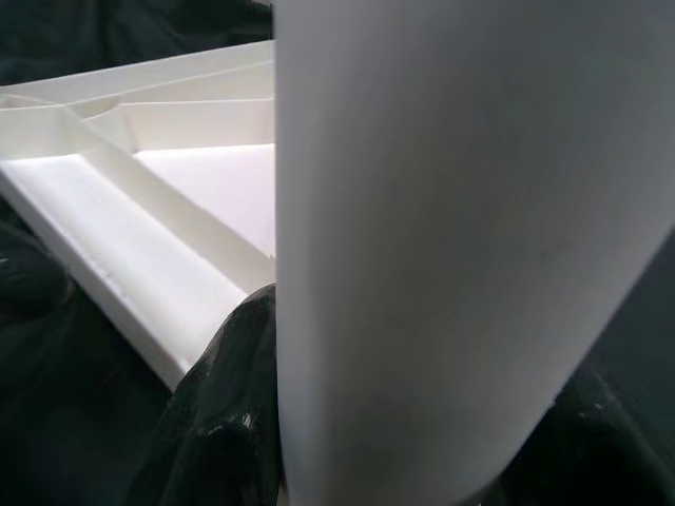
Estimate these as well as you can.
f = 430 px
Q: between the surface at (x=482, y=485) and the surface at (x=103, y=240) which is further from camera
A: The surface at (x=103, y=240)
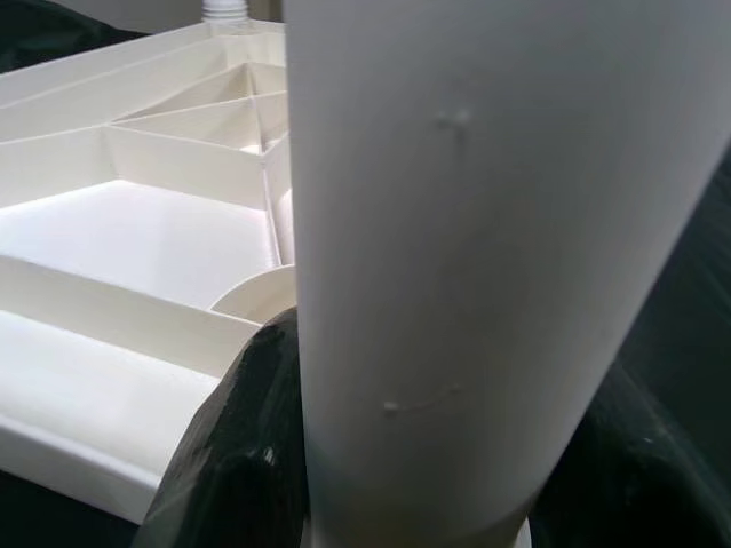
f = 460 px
Q: between the surface at (x=277, y=217) and the surface at (x=127, y=423) which is further from camera
A: The surface at (x=277, y=217)
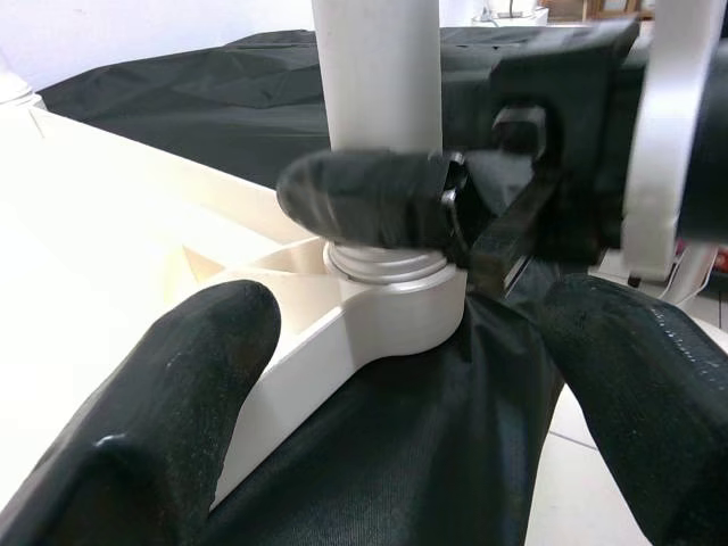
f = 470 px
Q: between the surface at (x=672, y=130) and the surface at (x=369, y=115) which is further from camera
A: The surface at (x=369, y=115)
